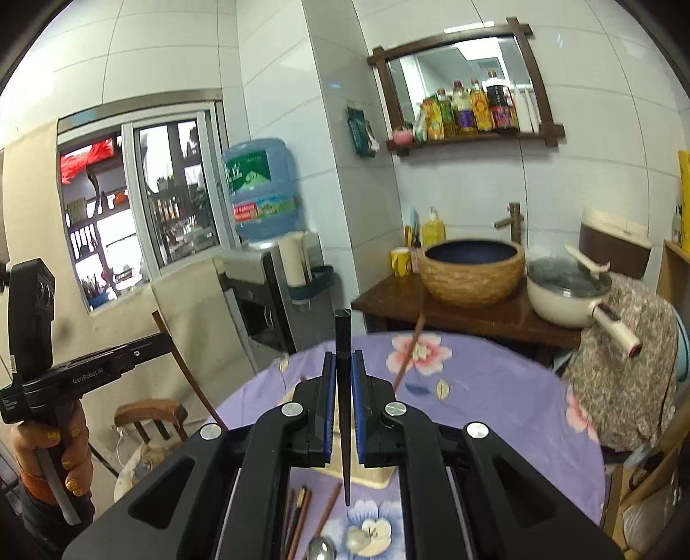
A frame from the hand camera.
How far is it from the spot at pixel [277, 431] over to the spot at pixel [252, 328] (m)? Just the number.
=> 1.178
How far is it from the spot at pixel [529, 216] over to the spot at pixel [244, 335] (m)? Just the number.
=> 1.367
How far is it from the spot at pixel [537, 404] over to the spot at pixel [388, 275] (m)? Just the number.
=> 0.874
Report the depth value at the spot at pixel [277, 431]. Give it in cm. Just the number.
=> 6.6
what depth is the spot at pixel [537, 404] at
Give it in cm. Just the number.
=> 35.7
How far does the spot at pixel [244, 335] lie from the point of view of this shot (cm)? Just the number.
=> 119.3
